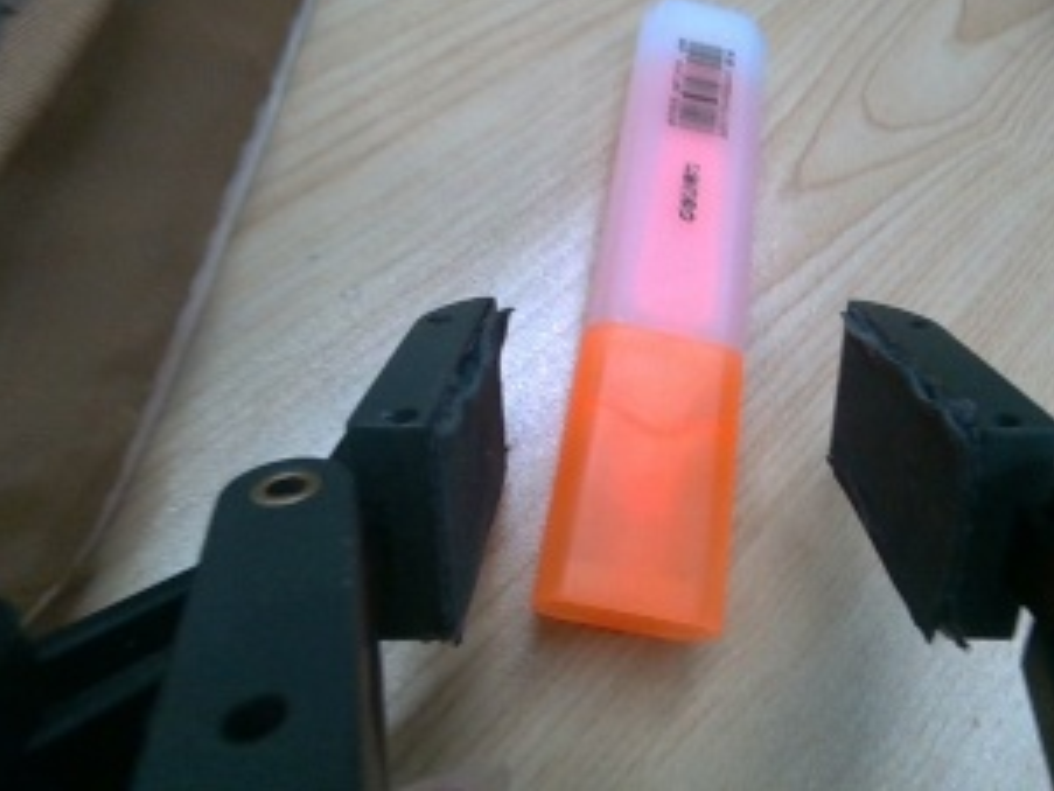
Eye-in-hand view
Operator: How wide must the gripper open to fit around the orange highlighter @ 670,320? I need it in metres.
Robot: ~0.024m
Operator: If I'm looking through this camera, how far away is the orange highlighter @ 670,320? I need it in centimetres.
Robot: ~11.2cm
